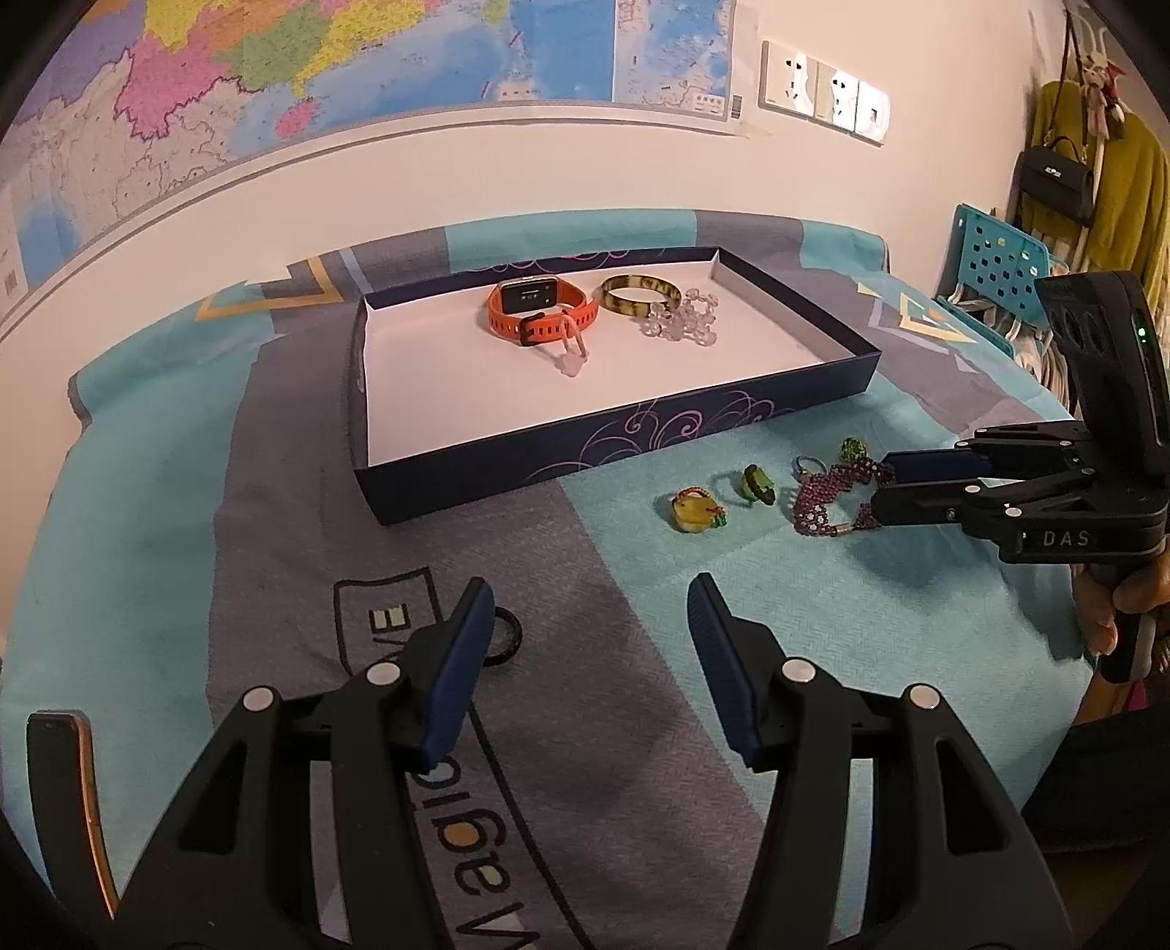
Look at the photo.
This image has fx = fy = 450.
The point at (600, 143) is 4.2 inches above the bed.
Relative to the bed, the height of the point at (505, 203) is 2.1 inches.
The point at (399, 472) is 1.0 inches above the bed.
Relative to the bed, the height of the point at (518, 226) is 1.3 inches.
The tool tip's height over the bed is 0.9 inches.
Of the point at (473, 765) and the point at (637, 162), the point at (637, 162) is higher.
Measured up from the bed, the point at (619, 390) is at 0.0 inches.
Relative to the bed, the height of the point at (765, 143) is 5.1 inches.
